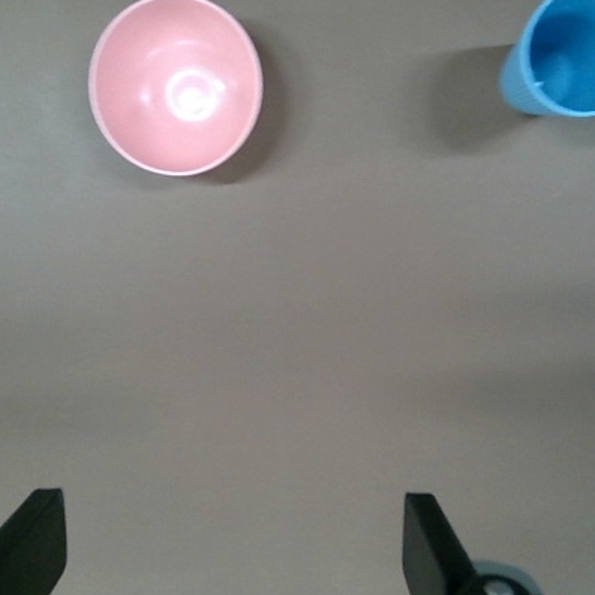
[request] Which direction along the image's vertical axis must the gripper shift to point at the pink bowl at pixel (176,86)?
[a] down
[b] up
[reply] b
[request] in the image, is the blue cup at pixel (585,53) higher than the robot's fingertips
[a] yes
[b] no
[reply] a
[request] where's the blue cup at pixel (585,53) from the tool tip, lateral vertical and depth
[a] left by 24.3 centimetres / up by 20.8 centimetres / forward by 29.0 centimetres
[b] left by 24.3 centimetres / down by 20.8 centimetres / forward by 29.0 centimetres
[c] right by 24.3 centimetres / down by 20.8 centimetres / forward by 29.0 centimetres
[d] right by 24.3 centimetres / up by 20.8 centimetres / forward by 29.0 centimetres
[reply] d
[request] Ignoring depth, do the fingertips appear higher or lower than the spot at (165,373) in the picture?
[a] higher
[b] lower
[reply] b
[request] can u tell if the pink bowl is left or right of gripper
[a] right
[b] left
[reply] b
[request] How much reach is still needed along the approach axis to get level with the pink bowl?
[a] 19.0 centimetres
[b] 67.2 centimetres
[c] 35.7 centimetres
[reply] c
